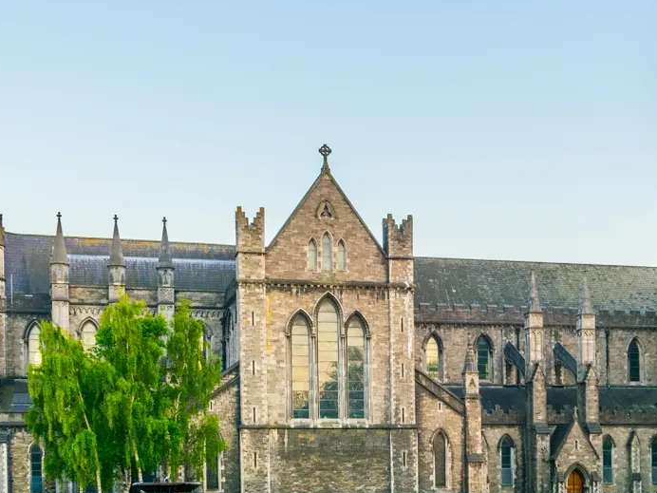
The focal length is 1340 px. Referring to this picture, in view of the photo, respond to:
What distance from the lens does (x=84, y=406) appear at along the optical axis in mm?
54787

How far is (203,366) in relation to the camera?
59.0 m

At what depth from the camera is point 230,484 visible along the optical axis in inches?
2534

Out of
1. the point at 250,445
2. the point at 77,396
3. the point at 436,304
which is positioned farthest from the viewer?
the point at 436,304

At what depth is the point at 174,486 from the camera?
107ft

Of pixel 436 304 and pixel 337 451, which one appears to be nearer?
pixel 337 451

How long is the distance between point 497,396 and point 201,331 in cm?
2097

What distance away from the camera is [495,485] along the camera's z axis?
70868mm

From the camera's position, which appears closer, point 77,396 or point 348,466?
point 77,396

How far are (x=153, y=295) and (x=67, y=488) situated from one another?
13201mm

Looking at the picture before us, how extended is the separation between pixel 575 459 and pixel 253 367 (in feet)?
59.0

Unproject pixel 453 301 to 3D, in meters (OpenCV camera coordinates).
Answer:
(7.30, 3.22, 78.08)

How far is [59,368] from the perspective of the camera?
54.1 meters

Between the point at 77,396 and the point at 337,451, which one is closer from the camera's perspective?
the point at 77,396

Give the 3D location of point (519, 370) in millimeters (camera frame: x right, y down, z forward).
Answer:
(10832, 7048, 75482)

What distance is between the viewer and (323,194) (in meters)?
66.8

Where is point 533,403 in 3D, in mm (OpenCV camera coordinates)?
(10907, 8357, 71052)

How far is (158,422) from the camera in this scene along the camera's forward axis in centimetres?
5434

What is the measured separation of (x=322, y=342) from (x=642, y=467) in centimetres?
1943

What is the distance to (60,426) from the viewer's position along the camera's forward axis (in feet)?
185

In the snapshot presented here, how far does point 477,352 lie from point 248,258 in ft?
56.3

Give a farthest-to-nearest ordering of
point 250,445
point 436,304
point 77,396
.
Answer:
point 436,304 → point 250,445 → point 77,396

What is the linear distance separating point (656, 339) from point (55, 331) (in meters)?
37.8
